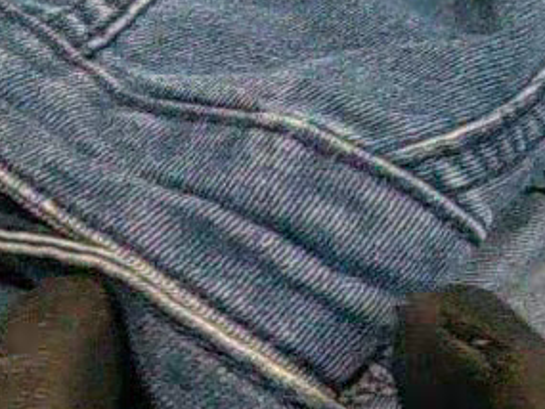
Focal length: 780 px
- sensor-to-point at column 257, row 243 distance (centimetres): 10
- distance camera to the point at column 203, row 318 (centimetres): 9
- 3D dist the point at column 119, row 320 to the point at column 507, row 117 (centimetres): 6
